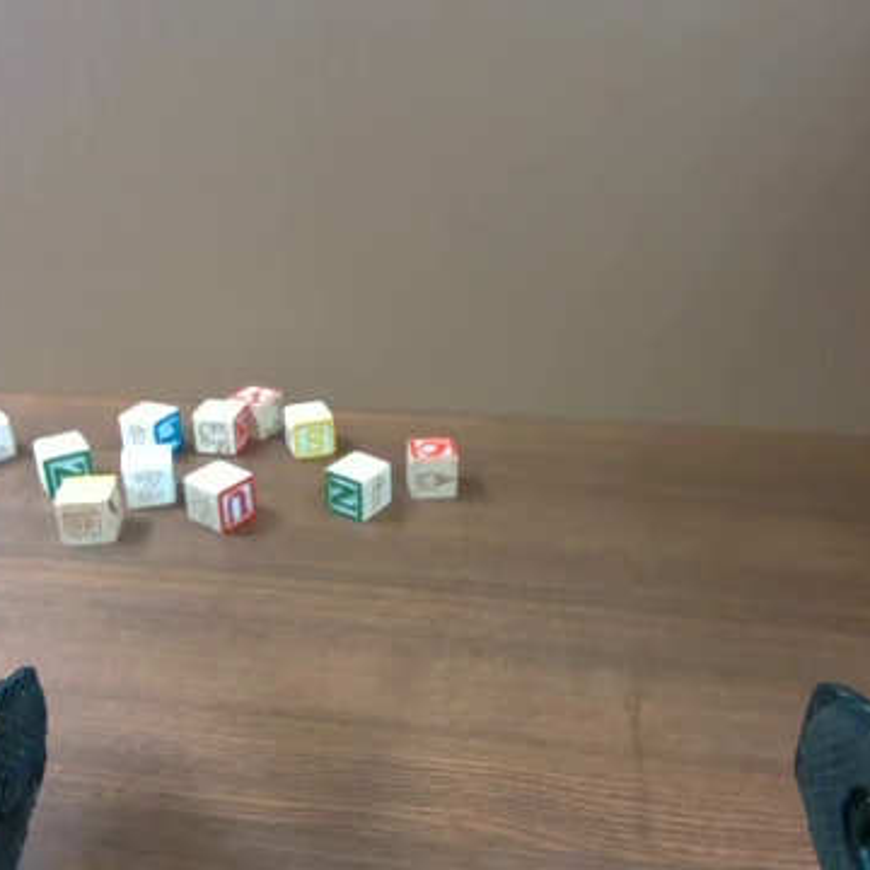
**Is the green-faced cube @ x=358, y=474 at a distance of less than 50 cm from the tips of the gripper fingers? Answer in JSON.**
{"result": true}

